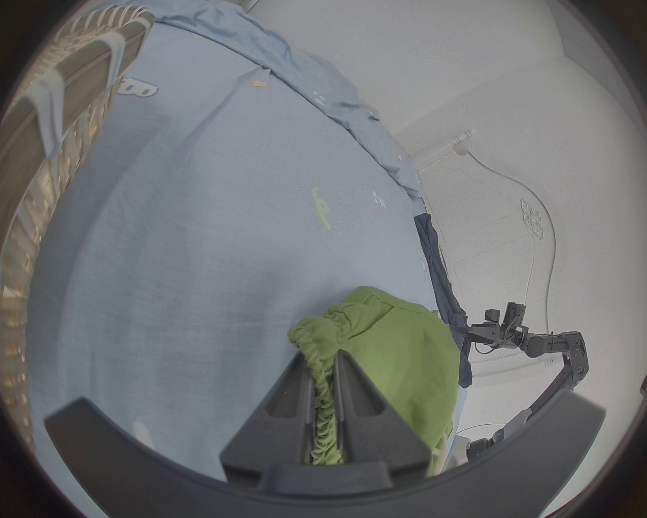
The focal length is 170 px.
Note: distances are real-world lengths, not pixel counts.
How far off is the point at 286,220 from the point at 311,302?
0.068 m

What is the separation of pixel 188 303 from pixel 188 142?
11.3 cm

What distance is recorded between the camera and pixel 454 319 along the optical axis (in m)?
0.484

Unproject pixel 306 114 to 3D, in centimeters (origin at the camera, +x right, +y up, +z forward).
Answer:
(-3.0, 26.1, 25.9)

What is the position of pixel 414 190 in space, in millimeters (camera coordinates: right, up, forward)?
(386, 292, 659)

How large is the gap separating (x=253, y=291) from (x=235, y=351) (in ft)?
0.116

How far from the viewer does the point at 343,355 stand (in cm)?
8.2

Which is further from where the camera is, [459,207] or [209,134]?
[459,207]

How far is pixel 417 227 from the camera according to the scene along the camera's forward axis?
541 millimetres

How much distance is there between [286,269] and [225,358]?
0.227ft

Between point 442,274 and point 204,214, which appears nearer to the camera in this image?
point 204,214

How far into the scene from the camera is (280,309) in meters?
0.108

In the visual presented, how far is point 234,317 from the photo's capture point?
0.282 feet

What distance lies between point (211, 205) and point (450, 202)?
117.8 cm

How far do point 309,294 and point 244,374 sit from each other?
7.0 centimetres

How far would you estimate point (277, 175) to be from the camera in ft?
0.489

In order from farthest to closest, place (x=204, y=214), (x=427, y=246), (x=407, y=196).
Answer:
(x=407, y=196), (x=427, y=246), (x=204, y=214)

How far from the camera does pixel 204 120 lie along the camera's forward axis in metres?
0.106

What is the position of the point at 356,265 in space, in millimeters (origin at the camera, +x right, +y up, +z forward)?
(36, -6, 190)

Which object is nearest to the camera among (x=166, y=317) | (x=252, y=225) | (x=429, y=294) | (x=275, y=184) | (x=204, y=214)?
(x=166, y=317)

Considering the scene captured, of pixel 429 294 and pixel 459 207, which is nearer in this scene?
pixel 429 294

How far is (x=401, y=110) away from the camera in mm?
1127

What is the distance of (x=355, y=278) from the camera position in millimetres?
180
